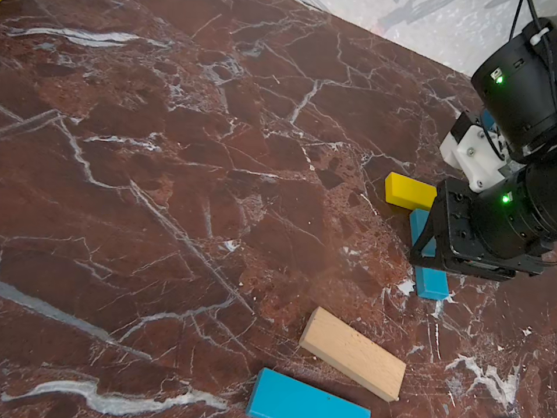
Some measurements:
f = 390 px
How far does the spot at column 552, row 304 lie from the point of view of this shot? The camera is 41.8 cm from the spot at column 552, row 304.
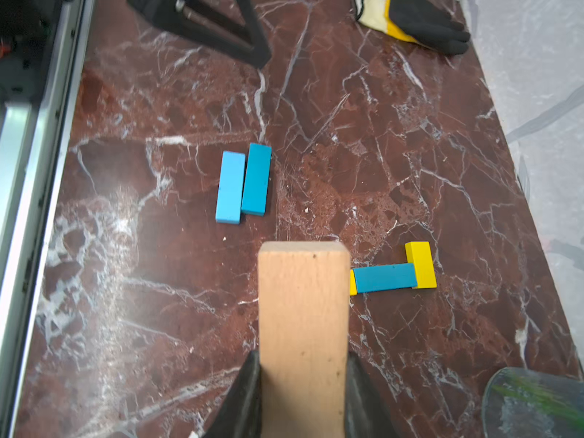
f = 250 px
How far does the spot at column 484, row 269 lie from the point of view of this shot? The camera is 37.3 cm from the spot at column 484, row 269.
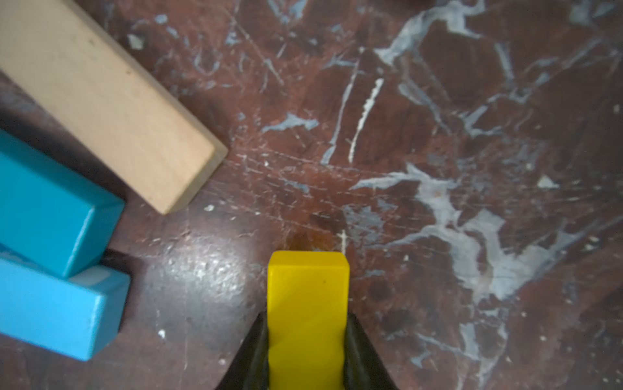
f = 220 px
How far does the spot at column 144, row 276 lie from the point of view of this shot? The camera is 9.4 cm from the spot at column 144, row 276.
